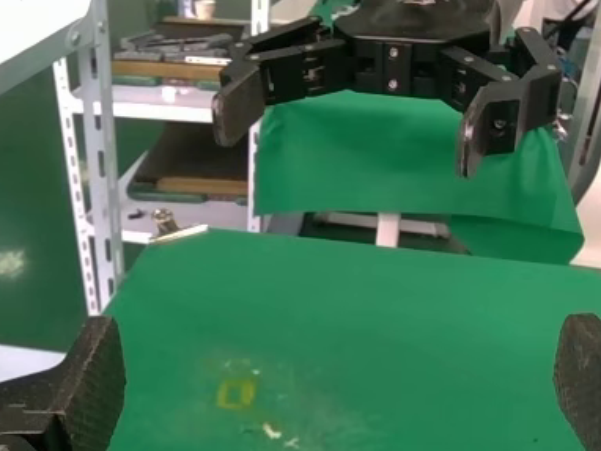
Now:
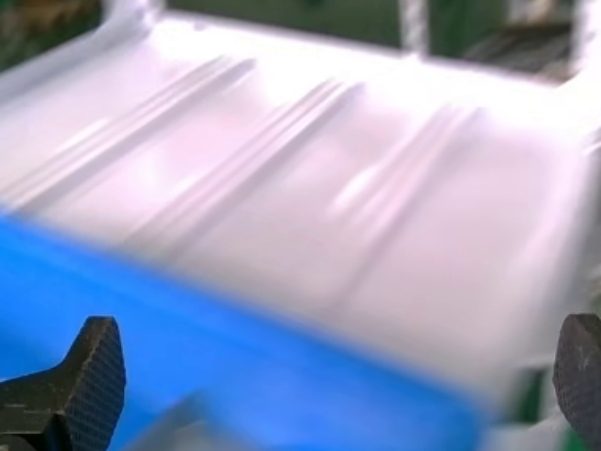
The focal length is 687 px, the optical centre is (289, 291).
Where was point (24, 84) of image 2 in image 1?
out of view
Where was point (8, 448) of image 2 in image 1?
on the gripper
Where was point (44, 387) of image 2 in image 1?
on the gripper
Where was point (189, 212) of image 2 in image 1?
out of view
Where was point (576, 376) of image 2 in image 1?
on the gripper
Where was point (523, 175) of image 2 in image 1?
out of view
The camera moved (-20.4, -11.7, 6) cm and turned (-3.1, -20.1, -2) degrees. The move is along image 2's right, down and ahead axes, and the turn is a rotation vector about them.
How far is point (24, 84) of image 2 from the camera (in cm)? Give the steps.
In image 1: out of view, so can't triangulate
Estimated depth ≈ 77.8 cm
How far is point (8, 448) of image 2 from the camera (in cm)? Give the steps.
In image 1: it moves with the camera, so can't triangulate
Estimated depth ≈ 10.8 cm
